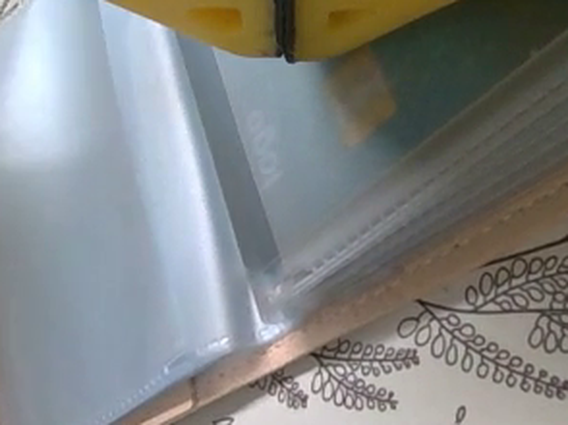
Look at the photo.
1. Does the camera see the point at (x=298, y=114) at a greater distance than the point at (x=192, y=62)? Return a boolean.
false
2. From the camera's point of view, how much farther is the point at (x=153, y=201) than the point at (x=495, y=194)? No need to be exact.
~4 cm
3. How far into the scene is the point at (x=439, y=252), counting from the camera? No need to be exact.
~10 cm
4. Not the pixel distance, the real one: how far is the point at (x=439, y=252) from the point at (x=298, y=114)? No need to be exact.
~3 cm
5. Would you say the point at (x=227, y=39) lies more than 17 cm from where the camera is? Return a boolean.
false
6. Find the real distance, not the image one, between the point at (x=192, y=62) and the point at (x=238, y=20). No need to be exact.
~5 cm
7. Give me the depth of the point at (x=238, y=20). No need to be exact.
~8 cm
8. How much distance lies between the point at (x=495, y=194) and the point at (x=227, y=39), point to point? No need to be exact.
~4 cm
